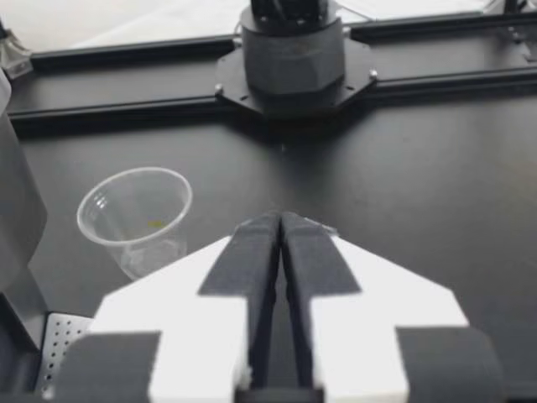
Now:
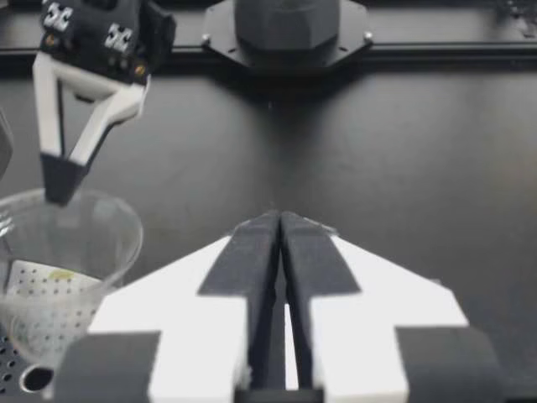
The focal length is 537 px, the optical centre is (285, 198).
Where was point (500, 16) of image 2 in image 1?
[502, 43]
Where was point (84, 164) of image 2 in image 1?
moved
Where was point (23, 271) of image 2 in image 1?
[58, 323]
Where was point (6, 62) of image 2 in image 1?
[34, 125]
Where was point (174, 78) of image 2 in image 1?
[190, 128]
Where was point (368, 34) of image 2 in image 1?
[373, 72]
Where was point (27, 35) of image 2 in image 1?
[51, 98]
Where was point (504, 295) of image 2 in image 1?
[523, 317]
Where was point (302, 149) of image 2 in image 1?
[316, 187]
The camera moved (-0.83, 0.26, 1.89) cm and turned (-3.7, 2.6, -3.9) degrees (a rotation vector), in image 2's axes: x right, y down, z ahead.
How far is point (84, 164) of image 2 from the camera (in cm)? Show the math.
In image 1: it moved, so can't triangulate
Depth ≈ 35.6 cm
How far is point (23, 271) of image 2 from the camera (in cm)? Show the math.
In image 1: (58, 323)
Lens distortion: small
Corrected for the turn = (58, 323) rotated by (3.7, -2.6, 3.9) degrees = (25, 273)
Disparity in x = 25 − 23 = 2 px, too small to triangulate
Depth ≈ 37.9 cm
